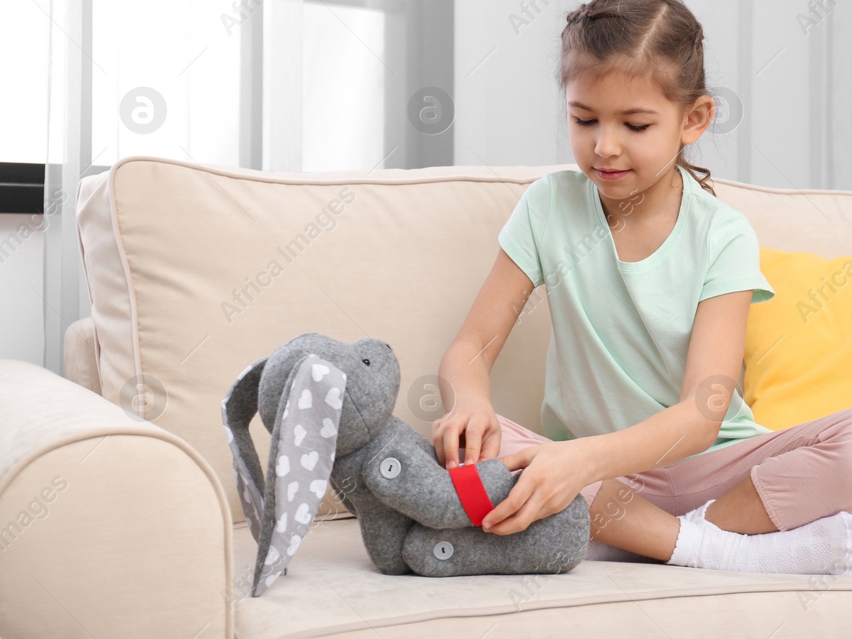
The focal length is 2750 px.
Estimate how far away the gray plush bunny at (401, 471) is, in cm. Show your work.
Endpoints: (241, 501), (585, 501)
Physical span ≈ 34.4 cm
Span in the image = 585 − 241 = 344 px
Depth = focal length × physical span ÷ span in the image = 2750 × 34.4 ÷ 344 = 275.0 cm
